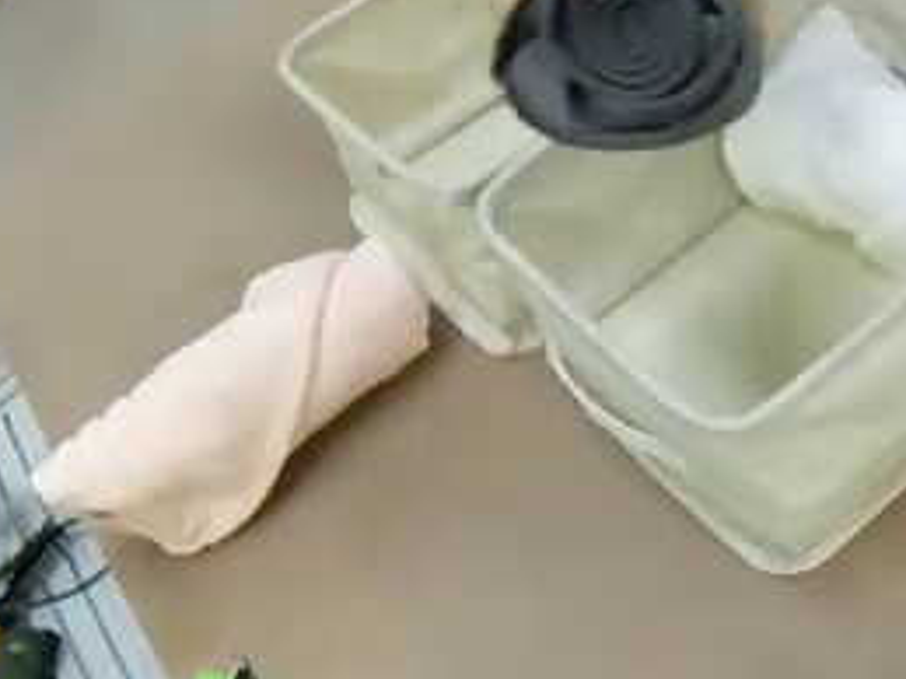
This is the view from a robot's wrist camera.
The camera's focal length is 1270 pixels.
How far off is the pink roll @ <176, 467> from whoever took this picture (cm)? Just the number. 66.9
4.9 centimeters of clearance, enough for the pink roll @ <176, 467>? No.
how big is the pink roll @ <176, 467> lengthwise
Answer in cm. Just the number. 22.0
